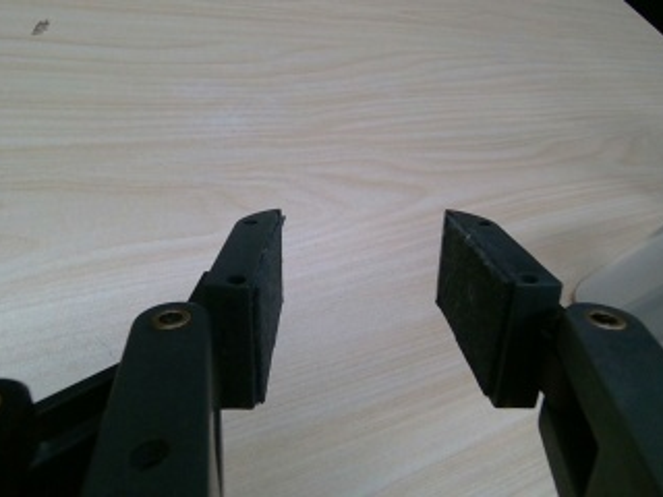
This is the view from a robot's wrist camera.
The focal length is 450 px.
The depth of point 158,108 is 0.239 m.
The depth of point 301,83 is 0.287 m.
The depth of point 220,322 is 0.079 m.
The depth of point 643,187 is 0.345 m.
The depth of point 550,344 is 0.079 m.
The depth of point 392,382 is 0.193 m.
